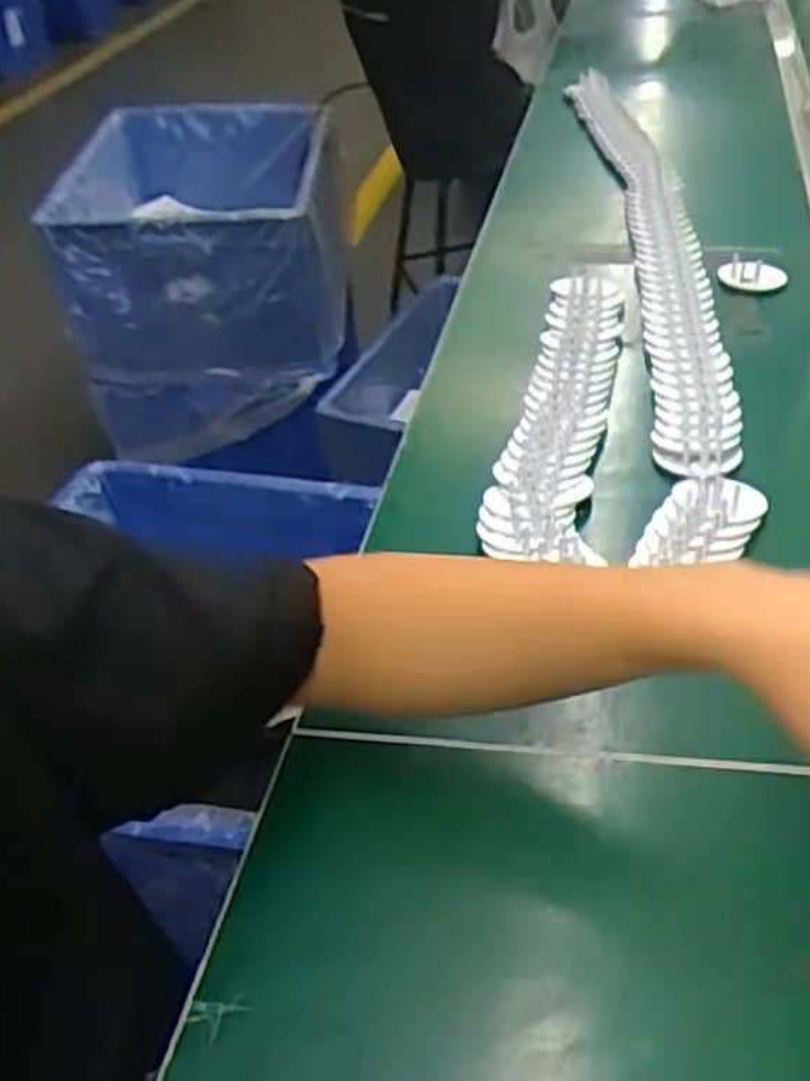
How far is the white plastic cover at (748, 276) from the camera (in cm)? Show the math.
Edges: (716, 273), (788, 282)
Physical span ≈ 6.9 cm
Span in the image = √((788 - 716)² + (282 - 273)²) = 73 px
Focal length ≈ 920 px
Depth = focal length × physical span / span in the image = 920 × 6.9 / 73 = 87.0 cm
